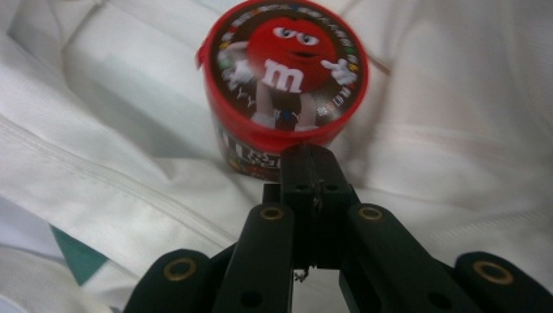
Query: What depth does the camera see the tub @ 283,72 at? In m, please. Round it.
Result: 0.11 m
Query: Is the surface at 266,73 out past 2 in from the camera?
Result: yes
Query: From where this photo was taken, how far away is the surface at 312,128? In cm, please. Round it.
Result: 11 cm
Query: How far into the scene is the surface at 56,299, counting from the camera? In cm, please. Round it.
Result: 13 cm
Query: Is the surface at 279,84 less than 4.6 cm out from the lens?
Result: no
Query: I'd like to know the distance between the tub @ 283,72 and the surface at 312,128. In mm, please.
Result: 25 mm
